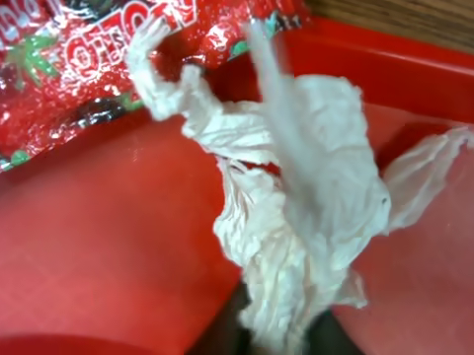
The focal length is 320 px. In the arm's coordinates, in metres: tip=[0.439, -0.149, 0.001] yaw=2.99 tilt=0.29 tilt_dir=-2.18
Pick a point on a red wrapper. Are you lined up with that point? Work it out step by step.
Red wrapper: pixel (46, 83)
Where the gripper would land: (275, 291)
Offset right in the picture ≈ -0.052 m
Offset up in the picture ≈ 0.059 m
Picture right, in the arm's axes = (cos(yaw), sin(yaw)) = (cos(2.99), sin(2.99)) = (-0.989, 0.151)
Picture up, in the arm's axes = (-sin(yaw), cos(yaw)) = (-0.151, -0.989)
Move = offset right × picture right + offset up × picture up = -0.052 × (-0.989, 0.151) + 0.059 × (-0.151, -0.989) = (0.043, -0.066) m
Goal = tip + move = (0.439, -0.149) + (0.043, -0.066) = (0.482, -0.215) m
Distance to move = √(0.043² + (-0.066)²) = 0.079 m
Lined up (within 0.02 m)? 0.079 ≥ 0.02, so no
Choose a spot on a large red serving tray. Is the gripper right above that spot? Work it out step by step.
Large red serving tray: pixel (99, 276)
Where the gripper would land: (275, 291)
Offset right in the picture ≈ -0.052 m
Offset up in the picture ≈ 0.004 m
Picture right, in the arm's axes = (cos(yaw), sin(yaw)) = (cos(2.99), sin(2.99)) = (-0.989, 0.151)
Picture up, in the arm's axes = (-sin(yaw), cos(yaw)) = (-0.151, -0.989)
Move = offset right × picture right + offset up × picture up = -0.052 × (-0.989, 0.151) + 0.004 × (-0.151, -0.989) = (0.051, -0.012) m
Goal = tip + move = (0.439, -0.149) + (0.051, -0.012) = (0.490, -0.161) m
Distance to move = √(0.051² + (-0.012)²) = 0.052 m
Lined up (within 0.02 m)? 0.052 ≥ 0.02, so no
